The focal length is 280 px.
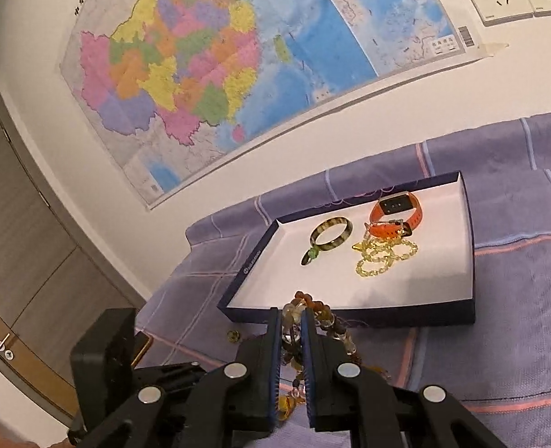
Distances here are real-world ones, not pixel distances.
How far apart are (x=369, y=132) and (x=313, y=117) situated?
94 mm

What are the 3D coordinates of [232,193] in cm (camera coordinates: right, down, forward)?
(-9.8, -7.2, 63.6)

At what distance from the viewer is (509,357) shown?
12.3cm

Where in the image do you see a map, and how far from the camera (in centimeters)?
(240, 54), 40.1 centimeters

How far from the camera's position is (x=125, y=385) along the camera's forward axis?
6.52 inches

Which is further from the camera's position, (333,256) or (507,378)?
(333,256)

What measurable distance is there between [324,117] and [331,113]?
1.3 centimetres

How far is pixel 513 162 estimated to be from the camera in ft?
0.895

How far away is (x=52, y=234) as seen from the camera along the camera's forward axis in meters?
1.174

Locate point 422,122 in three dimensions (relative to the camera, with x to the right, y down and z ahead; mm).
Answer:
(211, -152, 347)

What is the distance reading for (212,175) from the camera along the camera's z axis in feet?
2.060

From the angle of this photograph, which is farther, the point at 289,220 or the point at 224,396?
the point at 289,220

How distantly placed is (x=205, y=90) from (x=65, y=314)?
143.0 centimetres

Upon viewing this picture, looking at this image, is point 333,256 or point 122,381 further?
point 333,256

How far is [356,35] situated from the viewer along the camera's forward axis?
1.016 feet

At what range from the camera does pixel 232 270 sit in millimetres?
477

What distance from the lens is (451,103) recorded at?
0.306m

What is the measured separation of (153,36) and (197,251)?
509mm
